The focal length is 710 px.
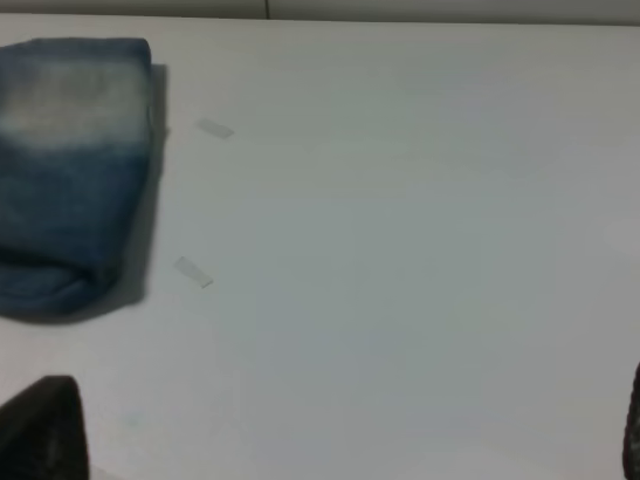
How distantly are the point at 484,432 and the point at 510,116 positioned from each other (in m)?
0.284

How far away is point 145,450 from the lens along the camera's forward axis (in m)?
0.388

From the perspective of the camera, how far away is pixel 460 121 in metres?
0.574

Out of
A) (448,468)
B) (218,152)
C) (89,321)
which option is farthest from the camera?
(218,152)

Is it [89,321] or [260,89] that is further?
[260,89]

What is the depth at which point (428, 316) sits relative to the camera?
44.4 cm

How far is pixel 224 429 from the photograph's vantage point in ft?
1.299

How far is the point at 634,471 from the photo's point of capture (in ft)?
0.341

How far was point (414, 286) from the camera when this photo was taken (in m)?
0.461

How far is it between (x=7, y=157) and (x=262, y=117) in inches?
7.51

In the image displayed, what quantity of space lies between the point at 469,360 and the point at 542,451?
6.5 cm

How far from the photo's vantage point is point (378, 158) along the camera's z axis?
54.5 centimetres

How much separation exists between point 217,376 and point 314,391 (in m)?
0.058

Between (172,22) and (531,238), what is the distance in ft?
1.290

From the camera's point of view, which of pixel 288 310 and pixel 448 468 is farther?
pixel 288 310

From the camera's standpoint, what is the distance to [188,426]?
0.398 m

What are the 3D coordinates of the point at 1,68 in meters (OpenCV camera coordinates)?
(-0.246, -0.133, 0.561)

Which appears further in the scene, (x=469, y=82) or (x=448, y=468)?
(x=469, y=82)

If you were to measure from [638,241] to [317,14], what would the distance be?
1.189 feet

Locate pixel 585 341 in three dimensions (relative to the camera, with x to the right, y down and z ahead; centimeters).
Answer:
(16.0, 6.1, 43.0)

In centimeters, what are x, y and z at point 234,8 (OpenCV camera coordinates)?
(-8.1, -21.9, 68.0)

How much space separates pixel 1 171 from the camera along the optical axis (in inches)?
19.26

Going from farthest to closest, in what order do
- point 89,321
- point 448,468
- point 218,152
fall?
1. point 218,152
2. point 89,321
3. point 448,468
